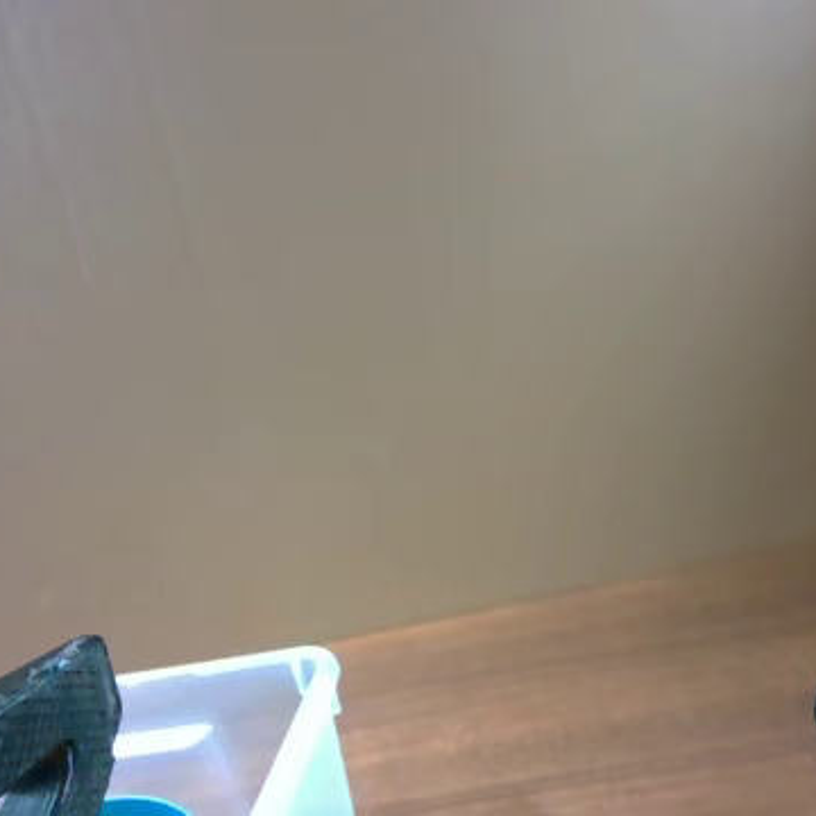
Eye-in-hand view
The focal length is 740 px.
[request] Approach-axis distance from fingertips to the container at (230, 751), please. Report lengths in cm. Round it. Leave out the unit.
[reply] 25
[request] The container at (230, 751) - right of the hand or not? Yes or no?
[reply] No.
